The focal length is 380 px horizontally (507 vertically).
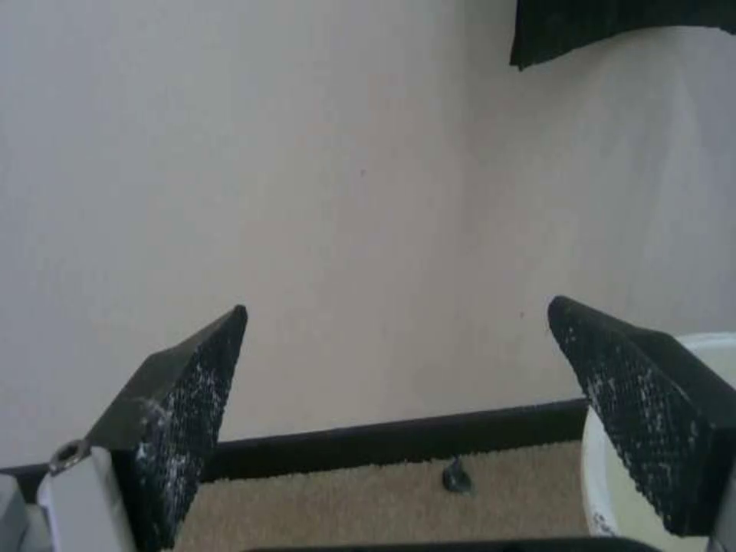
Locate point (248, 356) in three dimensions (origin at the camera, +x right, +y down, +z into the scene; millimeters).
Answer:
(-153, 72, 489)

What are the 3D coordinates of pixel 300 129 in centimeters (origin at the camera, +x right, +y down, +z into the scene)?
(-6.6, -11.6, 38.1)

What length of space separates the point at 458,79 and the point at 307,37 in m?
0.149

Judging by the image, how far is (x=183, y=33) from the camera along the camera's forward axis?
343 mm

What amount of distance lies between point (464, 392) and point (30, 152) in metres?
0.542

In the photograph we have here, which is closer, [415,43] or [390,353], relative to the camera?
[415,43]

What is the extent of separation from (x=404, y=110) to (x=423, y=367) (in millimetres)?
254

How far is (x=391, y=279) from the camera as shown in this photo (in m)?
0.455

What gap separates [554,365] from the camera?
0.510m

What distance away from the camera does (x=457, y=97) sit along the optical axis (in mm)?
379

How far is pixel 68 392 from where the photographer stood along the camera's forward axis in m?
0.497

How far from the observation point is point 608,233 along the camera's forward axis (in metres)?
0.445

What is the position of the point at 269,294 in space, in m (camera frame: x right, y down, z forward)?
(-0.116, 0.011, 0.454)

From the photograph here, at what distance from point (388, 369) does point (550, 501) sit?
249 mm

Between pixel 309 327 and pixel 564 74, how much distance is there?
353 millimetres

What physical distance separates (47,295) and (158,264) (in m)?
0.138

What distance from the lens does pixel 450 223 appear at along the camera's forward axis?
432 millimetres

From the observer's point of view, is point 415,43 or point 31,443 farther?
point 31,443

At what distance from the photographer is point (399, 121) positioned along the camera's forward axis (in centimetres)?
38.3

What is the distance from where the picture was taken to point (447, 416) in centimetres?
53.7
